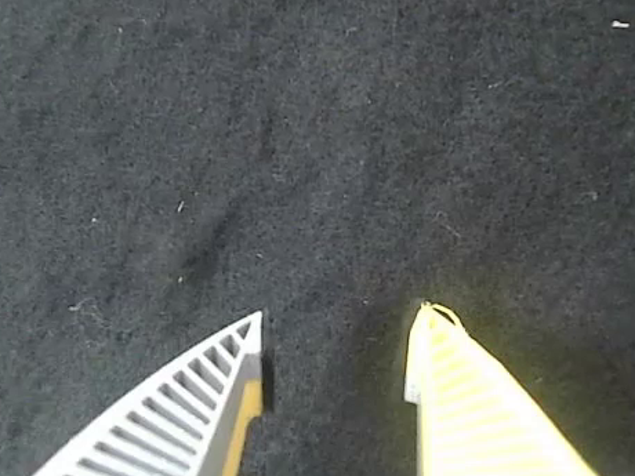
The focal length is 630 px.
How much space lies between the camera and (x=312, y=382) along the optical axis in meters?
0.143

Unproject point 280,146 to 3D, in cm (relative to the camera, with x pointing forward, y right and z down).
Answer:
(15.6, -0.9, -2.3)

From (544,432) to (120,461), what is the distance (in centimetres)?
6.0

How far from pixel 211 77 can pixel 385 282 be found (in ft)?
0.231

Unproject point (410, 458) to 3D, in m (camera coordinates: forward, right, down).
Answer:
(0.136, 0.020, 0.047)

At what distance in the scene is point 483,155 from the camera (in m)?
0.145

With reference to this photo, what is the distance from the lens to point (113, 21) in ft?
0.568

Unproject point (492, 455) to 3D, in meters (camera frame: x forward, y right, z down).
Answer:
(0.088, 0.024, 0.030)

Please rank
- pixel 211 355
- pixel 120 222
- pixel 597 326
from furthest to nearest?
pixel 120 222
pixel 597 326
pixel 211 355

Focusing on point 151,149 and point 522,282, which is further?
point 151,149

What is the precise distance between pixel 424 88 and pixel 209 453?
0.326 ft

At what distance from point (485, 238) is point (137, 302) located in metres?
0.085

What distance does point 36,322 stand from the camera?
161mm

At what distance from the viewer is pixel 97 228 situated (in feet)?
0.531

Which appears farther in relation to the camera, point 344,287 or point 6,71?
point 6,71

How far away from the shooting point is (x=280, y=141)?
156 mm

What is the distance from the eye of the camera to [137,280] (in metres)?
0.157

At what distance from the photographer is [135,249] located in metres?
0.159

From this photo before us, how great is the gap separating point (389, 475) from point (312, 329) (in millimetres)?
35

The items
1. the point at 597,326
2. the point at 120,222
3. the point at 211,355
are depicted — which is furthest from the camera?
the point at 120,222

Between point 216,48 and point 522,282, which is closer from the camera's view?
point 522,282

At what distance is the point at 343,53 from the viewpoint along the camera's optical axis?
0.157m

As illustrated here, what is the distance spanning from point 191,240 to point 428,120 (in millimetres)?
65
